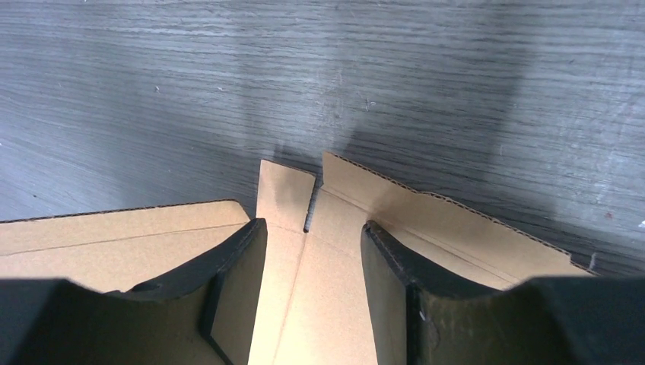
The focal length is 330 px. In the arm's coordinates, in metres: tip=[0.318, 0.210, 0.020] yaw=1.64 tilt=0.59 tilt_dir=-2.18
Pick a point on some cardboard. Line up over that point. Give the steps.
Cardboard: pixel (112, 249)
Spot straight below the gripper: (322, 214)
Offset right in the image ≈ -0.064 m
Offset up in the image ≈ 0.001 m
Image right, in the arm's axes = (cos(yaw), sin(yaw)) = (cos(1.64), sin(1.64)) = (-0.069, 0.998)
Image up, in the arm's axes = (-sin(yaw), cos(yaw)) = (-0.998, -0.069)
Move = offset right × image right + offset up × image up = -0.064 × (-0.069, 0.998) + 0.001 × (-0.998, -0.069) = (0.003, -0.064) m
New position = tip + move = (0.318, 0.210) + (0.003, -0.064) = (0.321, 0.146) m
Length of the move = √(0.003² + (-0.064)²) = 0.064 m
Lined up already (within 0.02 m)? 0.064 ≥ 0.02, so no
